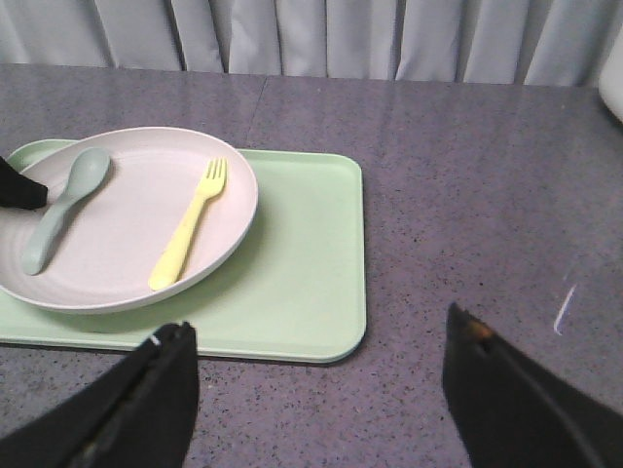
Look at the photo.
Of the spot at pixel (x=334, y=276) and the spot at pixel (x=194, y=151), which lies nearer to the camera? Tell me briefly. That would be the spot at pixel (x=334, y=276).
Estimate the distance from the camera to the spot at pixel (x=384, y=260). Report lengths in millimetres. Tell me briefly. Maybe 418 mm.
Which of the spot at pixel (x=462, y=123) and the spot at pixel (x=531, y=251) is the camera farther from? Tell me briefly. The spot at pixel (x=462, y=123) is the more distant one.
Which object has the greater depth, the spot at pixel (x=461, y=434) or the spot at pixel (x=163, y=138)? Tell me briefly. I'd go with the spot at pixel (x=163, y=138).
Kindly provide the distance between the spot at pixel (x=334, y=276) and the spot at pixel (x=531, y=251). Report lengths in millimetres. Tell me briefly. I'd say 181 mm.
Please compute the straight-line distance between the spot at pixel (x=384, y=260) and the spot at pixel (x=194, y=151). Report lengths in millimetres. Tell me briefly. About 243 mm.
